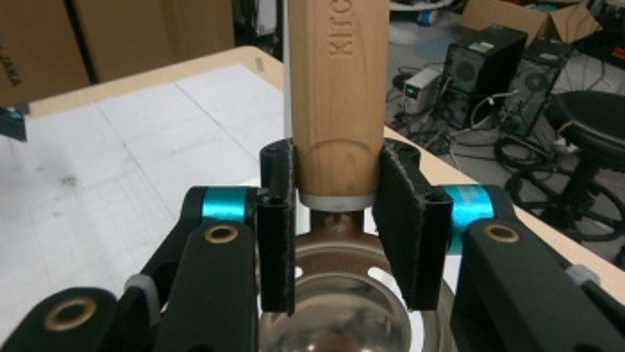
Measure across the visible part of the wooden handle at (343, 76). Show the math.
Physical span ≈ 2.3 cm
Edge pixels: (291, 76), (384, 76)
Span in the image = 384 − 291 = 93 px
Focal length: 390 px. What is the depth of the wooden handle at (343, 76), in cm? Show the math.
Distance from the camera = focal length × physical span ÷ span in the image = 390 × 2.3 ÷ 93 = 9.6 cm
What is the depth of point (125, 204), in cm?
43.8
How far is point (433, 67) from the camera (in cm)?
232.1
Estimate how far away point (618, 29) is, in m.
2.347
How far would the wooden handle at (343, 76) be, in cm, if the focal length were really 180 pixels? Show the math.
Distance from the camera = focal length × physical span ÷ span in the image = 180 × 2.3 ÷ 93 = 4.5 cm
